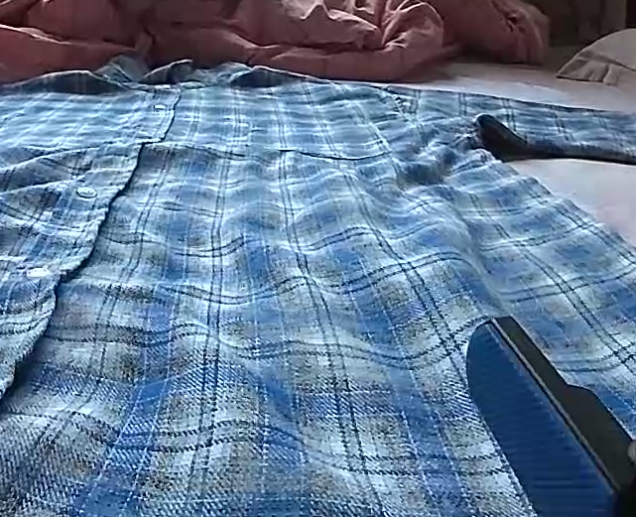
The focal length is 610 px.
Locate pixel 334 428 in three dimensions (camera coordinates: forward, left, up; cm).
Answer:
(17.0, -0.6, -4.9)

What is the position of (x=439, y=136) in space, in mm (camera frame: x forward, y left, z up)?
(515, -106, 102)

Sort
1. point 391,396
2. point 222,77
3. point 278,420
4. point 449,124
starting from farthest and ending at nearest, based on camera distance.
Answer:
point 222,77, point 449,124, point 391,396, point 278,420

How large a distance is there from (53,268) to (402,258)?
6.08 inches

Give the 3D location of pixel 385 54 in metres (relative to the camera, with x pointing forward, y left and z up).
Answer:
(0.824, -0.100, 0.283)

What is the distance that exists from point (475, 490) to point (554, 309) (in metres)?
0.12

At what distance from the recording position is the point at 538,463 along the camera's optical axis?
0.293 feet

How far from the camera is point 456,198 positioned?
14.65 inches

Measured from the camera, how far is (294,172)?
0.42 m

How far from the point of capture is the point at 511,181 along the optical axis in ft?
1.34

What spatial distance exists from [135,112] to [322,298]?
0.43 metres

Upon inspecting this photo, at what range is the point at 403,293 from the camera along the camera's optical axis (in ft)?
0.79

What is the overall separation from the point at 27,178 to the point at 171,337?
0.737 feet

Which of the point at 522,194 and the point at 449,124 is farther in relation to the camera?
the point at 449,124

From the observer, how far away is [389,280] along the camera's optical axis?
0.815 feet

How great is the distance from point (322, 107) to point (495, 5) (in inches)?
23.43

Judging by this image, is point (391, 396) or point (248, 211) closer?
point (391, 396)

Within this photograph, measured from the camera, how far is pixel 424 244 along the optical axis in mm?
279

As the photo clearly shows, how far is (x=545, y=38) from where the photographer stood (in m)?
1.03

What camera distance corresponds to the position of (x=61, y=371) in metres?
0.19

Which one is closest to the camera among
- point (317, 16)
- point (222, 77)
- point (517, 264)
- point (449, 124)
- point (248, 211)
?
point (517, 264)

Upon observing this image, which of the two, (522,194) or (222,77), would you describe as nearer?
(522,194)

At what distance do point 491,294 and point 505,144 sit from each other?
0.30 meters
